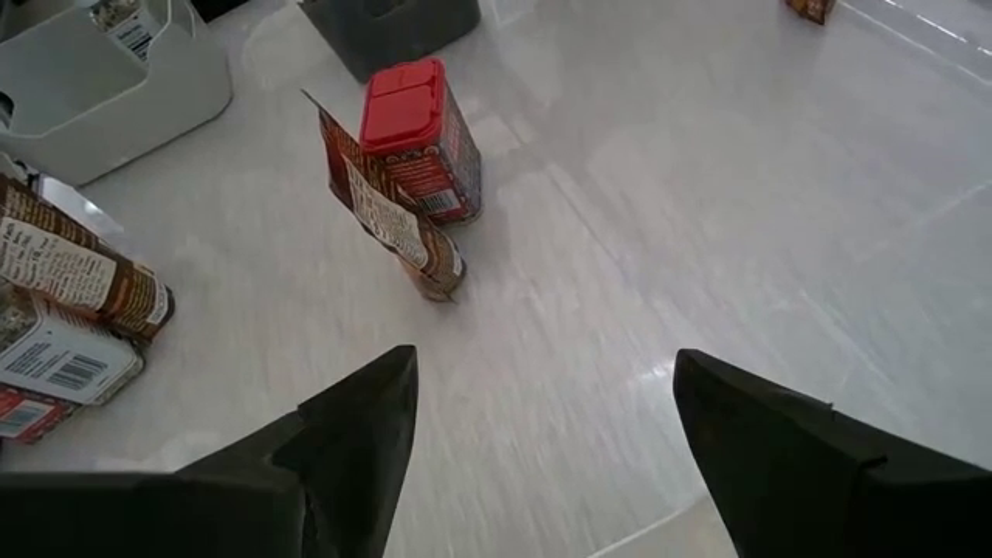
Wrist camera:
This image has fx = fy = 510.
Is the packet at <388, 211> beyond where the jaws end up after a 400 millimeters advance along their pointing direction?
nope
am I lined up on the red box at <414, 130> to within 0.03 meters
nope
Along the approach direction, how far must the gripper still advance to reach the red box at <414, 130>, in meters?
0.179
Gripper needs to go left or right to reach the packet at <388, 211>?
left
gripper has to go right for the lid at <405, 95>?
nope
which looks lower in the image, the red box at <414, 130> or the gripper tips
the gripper tips
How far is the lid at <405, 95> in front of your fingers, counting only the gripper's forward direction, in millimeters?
203
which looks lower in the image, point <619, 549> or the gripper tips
point <619, 549>
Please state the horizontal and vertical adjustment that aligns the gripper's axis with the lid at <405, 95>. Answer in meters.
left 0.065 / up 0.056
